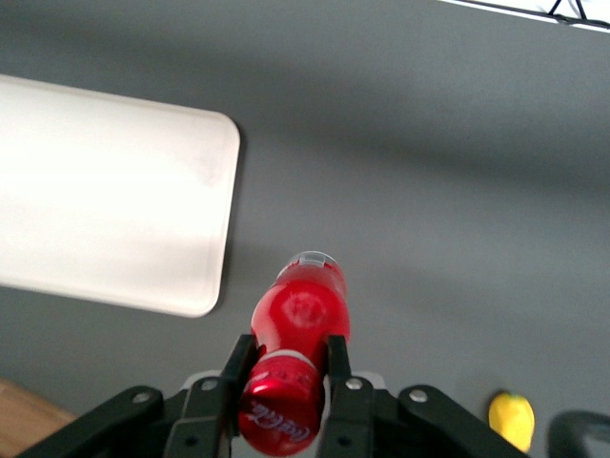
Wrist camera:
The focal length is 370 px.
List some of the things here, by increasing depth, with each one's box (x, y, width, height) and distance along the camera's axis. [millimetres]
- white rectangular tray: [0, 75, 239, 242]; 477 mm
- yellow toy lemon: [488, 391, 47, 61]; 490 mm
- black curved handle: [548, 411, 62, 47]; 528 mm

